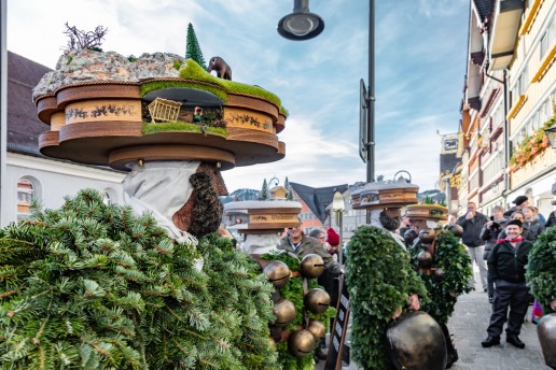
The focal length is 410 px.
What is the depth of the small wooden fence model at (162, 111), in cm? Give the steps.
Endpoints: (147, 107), (181, 107)
Real span ≈ 12.2 cm
Span in pixels = 181 − 147 = 34 px
Depth = focal length × real span / span in pixels = 410 × 12.2 / 34 = 147.1 cm
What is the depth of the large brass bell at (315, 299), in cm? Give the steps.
Endpoints: (303, 300), (330, 300)
Real span ≈ 23.9 cm
Span in pixels = 330 − 303 = 27 px
Depth = focal length × real span / span in pixels = 410 × 23.9 / 27 = 362.9 cm
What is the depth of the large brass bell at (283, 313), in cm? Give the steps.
Endpoints: (284, 299), (284, 325)
Real span ≈ 19.6 cm
Span in pixels = 325 − 299 = 26 px
Depth = focal length × real span / span in pixels = 410 × 19.6 / 26 = 309.1 cm
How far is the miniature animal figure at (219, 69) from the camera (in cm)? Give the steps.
Endpoints: (209, 61), (231, 75)
Real span ≈ 11.4 cm
Span in pixels = √((231 − 209)² + (75 − 61)²) = 26 px
Depth = focal length × real span / span in pixels = 410 × 11.4 / 26 = 179.8 cm
